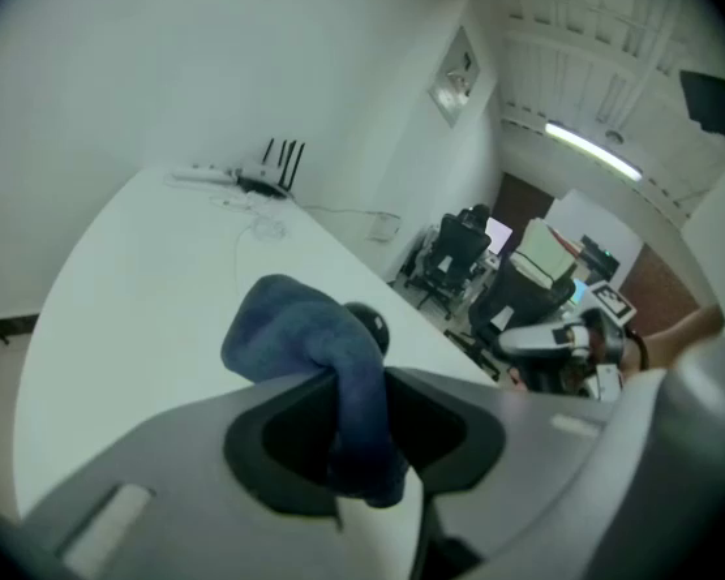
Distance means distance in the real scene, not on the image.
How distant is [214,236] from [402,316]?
41.0 centimetres

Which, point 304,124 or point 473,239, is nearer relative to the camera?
point 304,124

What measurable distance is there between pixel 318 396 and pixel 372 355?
0.035 m

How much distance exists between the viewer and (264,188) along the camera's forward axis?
59.9cm

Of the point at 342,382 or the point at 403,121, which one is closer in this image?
the point at 342,382

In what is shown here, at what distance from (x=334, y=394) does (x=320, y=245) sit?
1.431ft

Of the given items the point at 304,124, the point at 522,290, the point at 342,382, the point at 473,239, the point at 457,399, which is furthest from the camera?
the point at 473,239

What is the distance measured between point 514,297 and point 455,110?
1312mm

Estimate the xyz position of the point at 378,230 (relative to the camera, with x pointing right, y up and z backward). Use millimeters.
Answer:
(114, 408, -1299)

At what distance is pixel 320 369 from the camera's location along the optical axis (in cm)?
10.3

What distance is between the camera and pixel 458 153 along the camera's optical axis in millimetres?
1340

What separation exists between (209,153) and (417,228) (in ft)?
5.226

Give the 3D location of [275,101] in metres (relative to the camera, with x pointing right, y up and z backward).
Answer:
(-0.359, 0.797, -0.570)

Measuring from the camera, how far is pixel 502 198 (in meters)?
3.452

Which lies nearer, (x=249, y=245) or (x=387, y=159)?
(x=249, y=245)

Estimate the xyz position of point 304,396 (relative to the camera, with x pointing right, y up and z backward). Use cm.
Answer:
(-2.4, -4.6, -7.7)

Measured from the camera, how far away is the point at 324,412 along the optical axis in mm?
91

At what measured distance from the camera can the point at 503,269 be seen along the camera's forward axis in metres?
1.087

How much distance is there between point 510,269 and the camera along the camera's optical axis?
1.025 meters

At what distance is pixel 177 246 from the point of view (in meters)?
0.254

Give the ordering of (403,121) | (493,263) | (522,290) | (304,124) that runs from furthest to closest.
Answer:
1. (493,263)
2. (522,290)
3. (403,121)
4. (304,124)

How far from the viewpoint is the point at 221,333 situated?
0.198 meters

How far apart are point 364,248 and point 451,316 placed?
4.240 feet
